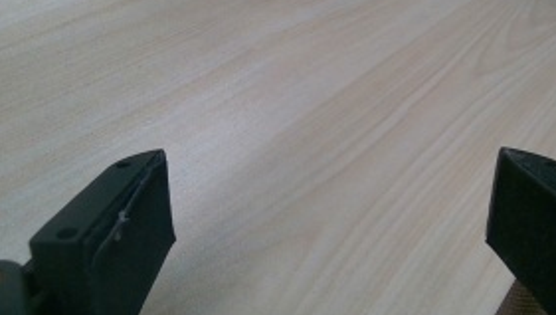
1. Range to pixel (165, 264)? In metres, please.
~0.138 m.
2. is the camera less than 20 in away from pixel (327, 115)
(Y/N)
Y.
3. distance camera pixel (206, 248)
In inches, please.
~5.7 in.
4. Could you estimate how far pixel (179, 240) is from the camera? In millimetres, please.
~142 mm.
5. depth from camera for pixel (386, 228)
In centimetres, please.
~16.8 cm.
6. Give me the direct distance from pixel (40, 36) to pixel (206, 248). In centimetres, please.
~10.0 cm.
